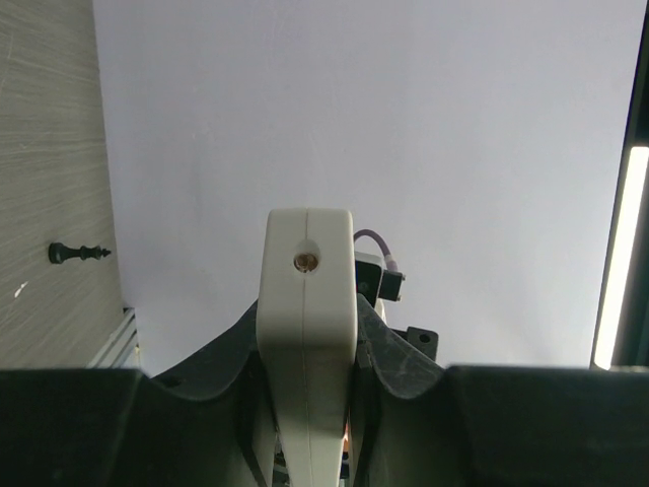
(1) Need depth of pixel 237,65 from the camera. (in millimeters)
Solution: 700 mm
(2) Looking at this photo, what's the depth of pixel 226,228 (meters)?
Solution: 0.762 m
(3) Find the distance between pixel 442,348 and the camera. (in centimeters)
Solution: 88.6 cm
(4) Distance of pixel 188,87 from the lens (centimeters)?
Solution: 69.6 cm
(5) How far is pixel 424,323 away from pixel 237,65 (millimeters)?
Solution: 581 mm
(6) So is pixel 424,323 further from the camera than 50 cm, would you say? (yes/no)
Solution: Yes
